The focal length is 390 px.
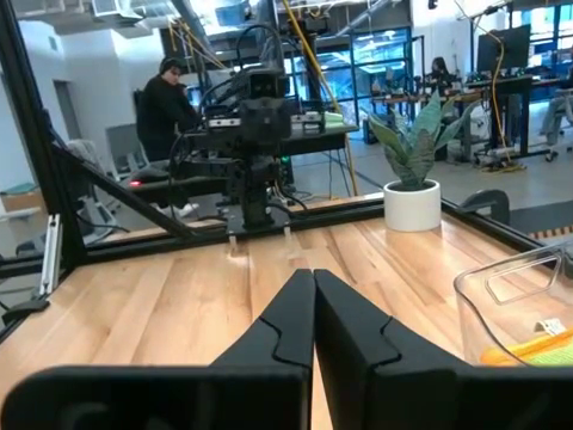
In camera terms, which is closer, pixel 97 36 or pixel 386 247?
pixel 386 247

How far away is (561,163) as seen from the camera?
4.166 m

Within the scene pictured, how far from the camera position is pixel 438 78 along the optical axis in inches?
171.88

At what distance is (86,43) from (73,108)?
778 millimetres

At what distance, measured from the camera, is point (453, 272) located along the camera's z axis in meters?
0.529

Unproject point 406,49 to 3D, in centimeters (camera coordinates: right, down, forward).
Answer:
(140.9, -193.9, 455.3)

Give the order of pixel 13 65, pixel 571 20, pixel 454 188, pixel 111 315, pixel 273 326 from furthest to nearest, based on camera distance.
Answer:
pixel 571 20
pixel 454 188
pixel 13 65
pixel 111 315
pixel 273 326

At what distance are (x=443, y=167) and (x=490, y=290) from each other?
4461mm

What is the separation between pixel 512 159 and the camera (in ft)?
13.779

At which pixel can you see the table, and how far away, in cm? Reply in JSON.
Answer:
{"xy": [170, 281], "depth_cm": 63.1}

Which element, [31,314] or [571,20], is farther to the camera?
[571,20]

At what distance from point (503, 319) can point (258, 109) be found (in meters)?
0.411

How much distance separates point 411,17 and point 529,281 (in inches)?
189.15

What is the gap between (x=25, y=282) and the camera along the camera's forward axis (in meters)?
0.769

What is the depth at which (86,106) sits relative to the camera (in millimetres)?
4684

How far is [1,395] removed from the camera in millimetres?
404

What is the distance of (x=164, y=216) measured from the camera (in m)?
0.745

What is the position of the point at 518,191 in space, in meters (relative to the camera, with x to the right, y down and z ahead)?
(2.080, -0.208, 3.469)
